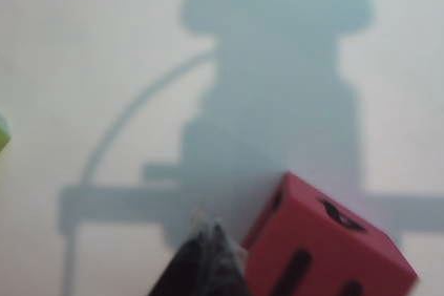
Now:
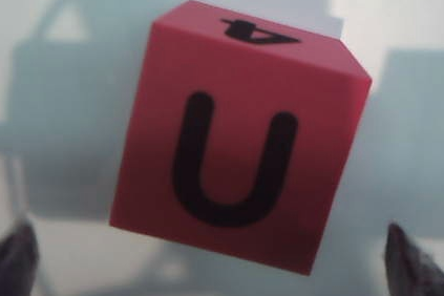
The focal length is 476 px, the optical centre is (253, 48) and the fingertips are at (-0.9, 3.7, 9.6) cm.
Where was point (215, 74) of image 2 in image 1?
[317, 241]
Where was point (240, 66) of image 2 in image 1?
[335, 241]
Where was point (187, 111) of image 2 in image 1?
[292, 261]
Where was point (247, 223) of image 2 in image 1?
out of view
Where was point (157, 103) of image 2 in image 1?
[273, 249]
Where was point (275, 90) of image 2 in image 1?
[353, 264]
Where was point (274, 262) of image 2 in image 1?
out of view
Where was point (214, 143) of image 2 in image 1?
[304, 288]
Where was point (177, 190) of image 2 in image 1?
out of view
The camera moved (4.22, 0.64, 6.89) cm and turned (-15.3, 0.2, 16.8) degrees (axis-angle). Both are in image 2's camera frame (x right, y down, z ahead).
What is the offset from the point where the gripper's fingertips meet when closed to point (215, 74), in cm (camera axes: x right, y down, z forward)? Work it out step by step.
In image 1: (317, 241)
Lens distortion: small
Without the rotation = (317, 241) rotated by (15.3, -0.2, -16.8) degrees = (343, 82)
Parallax in x = 343 − 215 = 128 px
Pixels from centre = 343 − 253 = 90 px
Depth = (focal length × move right − pixels from centre × move ahead) ÷ parallax = (476 × 4.22 − 90 × 6.89) ÷ 128 = (2008.72 − 620.1) ÷ 128 = 1388.62 ÷ 128 = 10.8 cm
Right of the camera = (x − centre x) × depth ÷ focal length = (215 − 253) × 10.8 ÷ 476 = -0.9 cm
Down from the camera = (y − centre y) × depth ÷ focal length = (74 − 48) × 10.8 ÷ 476 = 0.6 cm
From the fingertips = (right, down, depth) − fingertips = (-0.9, 0.6, 10.8) − (-0.9, 3.7, 9.6) = (0.0, -3.1, 1.2) cm
Would closing now pinch that exact spot? no
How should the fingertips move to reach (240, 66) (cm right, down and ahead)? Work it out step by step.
In image 1: (335, 241)
Lens distortion: small
Without the rotation = (335, 241) rotated by (15.3, -0.2, -16.8) degrees = (360, 77)
Parallax in x = 360 − 240 = 120 px
Pixels from centre = 360 − 253 = 107 px
Depth = (focal length × move right − pixels from centre × move ahead) ÷ parallax = (476 × 4.22 − 107 × 6.89) ÷ 120 = (2008.72 − 737.23) ÷ 120 = 1271.49 ÷ 120 = 10.6 cm
Right of the camera = (x − centre x) × depth ÷ focal length = (240 − 253) × 10.6 ÷ 476 = -0.3 cm
Down from the camera = (y − centre y) × depth ÷ focal length = (66 − 48) × 10.6 ÷ 476 = 0.4 cm
From the fingertips = (right, down, depth) − fingertips = (-0.3, 0.4, 10.6) − (-0.9, 3.7, 9.6) = (0.6, -3.3, 1.0) cm
Would closing now pinch that exact spot? no
